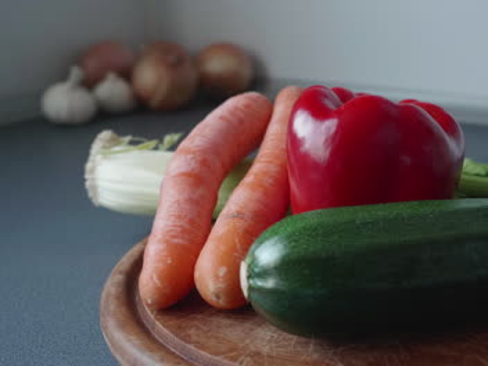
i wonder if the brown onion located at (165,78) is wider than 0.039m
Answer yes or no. Yes
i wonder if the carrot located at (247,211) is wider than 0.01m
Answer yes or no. Yes
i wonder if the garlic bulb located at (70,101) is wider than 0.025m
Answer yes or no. Yes
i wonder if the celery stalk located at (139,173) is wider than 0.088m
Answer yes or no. No
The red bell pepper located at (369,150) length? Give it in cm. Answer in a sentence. End to end, the red bell pepper located at (369,150) spans about 9.2cm.
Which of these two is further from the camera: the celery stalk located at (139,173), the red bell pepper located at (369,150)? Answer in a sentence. Of the celery stalk located at (139,173) and the red bell pepper located at (369,150), the more remote from the camera is the celery stalk.
